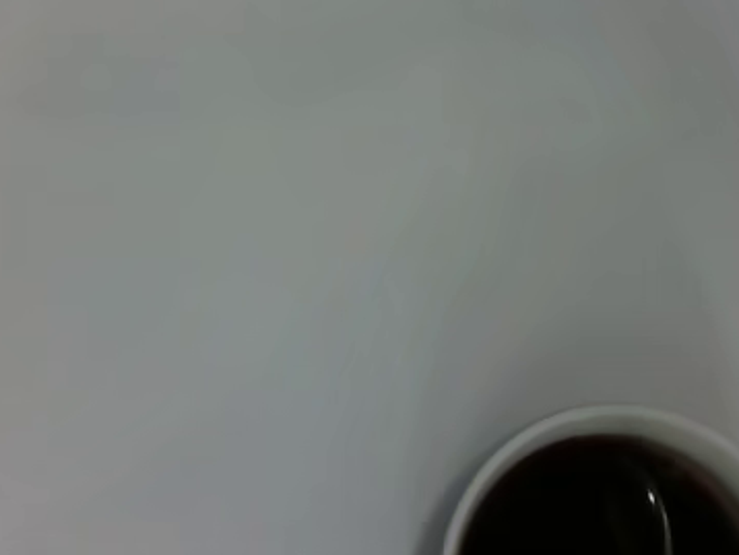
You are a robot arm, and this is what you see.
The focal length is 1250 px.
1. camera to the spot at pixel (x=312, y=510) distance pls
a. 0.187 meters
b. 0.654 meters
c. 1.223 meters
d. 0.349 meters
d
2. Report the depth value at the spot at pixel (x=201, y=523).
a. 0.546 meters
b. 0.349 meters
b
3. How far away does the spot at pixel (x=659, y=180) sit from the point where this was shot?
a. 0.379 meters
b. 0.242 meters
a
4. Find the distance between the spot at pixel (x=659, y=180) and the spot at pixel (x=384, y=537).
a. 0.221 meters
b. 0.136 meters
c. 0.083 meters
b
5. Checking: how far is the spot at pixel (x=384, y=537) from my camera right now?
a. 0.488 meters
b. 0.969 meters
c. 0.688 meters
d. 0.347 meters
d
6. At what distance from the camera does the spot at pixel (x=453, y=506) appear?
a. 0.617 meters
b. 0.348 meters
b
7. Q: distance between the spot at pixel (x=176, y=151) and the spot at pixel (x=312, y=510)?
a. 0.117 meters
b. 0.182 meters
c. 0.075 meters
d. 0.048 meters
a
